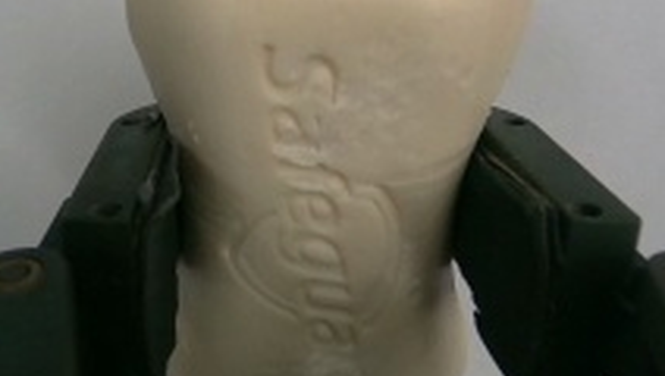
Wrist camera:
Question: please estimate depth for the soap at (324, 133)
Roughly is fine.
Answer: Its depth is about 3 inches.

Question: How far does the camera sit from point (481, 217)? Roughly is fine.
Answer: About 4 inches.

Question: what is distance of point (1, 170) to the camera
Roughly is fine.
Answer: It's 7 inches away.

